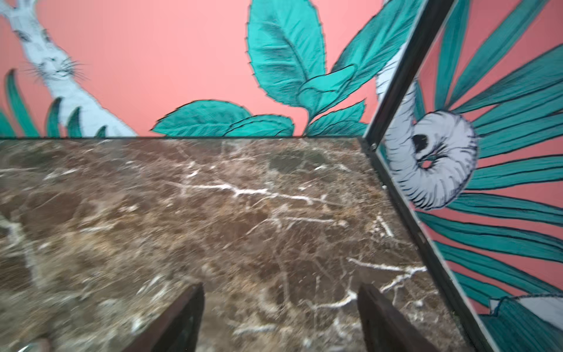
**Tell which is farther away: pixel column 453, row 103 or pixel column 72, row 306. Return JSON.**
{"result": "pixel column 453, row 103"}

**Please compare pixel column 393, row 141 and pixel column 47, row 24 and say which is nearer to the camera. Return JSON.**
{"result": "pixel column 47, row 24"}

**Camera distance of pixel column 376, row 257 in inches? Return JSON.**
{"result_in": 11.7}

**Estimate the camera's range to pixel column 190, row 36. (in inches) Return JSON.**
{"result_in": 13.7}

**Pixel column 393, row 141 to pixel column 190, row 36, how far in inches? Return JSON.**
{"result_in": 18.5}

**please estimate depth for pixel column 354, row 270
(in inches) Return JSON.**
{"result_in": 11.2}

